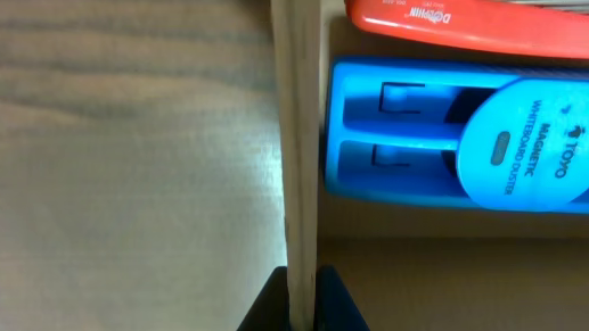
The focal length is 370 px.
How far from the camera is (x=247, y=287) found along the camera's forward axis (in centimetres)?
20.0

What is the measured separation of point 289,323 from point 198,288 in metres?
0.140

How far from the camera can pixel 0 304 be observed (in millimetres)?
213

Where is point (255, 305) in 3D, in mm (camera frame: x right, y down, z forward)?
(-7, 27, 72)

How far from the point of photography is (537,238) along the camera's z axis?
0.173m

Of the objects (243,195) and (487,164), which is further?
(243,195)

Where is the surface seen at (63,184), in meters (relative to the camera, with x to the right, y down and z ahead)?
(-0.108, 0.009, 0.174)

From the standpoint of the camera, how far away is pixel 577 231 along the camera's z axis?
17.2 cm

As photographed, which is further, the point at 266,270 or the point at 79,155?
the point at 266,270

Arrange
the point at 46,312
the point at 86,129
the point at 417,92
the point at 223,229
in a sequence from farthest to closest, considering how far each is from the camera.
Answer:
1. the point at 46,312
2. the point at 223,229
3. the point at 86,129
4. the point at 417,92

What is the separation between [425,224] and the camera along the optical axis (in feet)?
0.566

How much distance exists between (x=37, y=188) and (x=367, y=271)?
0.157 meters

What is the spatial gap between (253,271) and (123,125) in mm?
96

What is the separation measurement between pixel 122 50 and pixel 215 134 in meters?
0.049

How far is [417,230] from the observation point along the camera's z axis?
174 millimetres

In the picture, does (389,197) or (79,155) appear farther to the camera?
(79,155)

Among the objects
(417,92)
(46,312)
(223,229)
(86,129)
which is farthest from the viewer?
(46,312)

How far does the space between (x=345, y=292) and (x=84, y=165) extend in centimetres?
14.2

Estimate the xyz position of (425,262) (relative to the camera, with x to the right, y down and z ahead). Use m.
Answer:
(0.057, 0.042, 0.162)

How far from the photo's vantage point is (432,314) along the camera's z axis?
14.1 cm

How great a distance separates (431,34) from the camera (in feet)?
0.373

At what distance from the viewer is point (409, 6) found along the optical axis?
109 millimetres

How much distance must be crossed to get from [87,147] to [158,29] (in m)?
0.065
